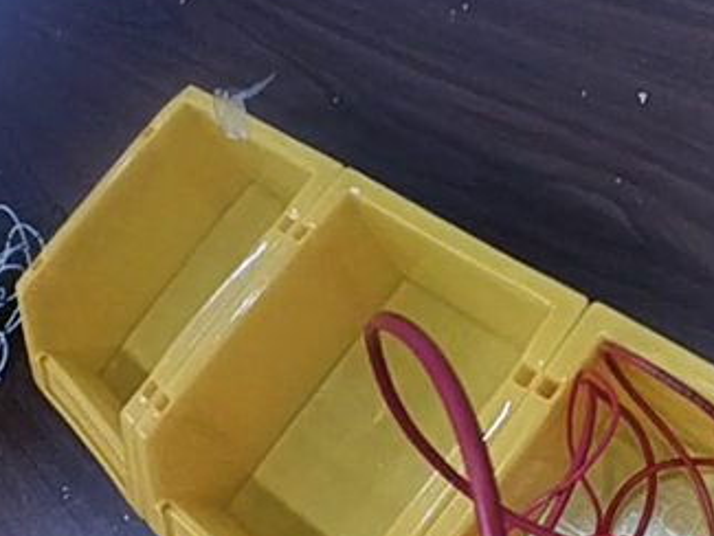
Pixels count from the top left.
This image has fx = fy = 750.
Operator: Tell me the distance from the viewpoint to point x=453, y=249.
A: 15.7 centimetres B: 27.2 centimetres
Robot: B
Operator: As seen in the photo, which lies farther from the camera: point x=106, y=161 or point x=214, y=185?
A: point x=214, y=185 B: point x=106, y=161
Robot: B
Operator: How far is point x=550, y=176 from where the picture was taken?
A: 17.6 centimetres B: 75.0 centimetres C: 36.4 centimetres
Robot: C
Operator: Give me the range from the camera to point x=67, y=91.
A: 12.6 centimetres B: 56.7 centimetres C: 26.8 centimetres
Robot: B
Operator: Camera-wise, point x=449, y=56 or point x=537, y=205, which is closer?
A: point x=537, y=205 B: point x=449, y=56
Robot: A
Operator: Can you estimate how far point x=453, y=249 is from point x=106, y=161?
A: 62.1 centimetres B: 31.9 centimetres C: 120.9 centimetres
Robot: B
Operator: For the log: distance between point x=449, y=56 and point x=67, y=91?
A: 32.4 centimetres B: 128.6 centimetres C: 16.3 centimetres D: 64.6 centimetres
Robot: A
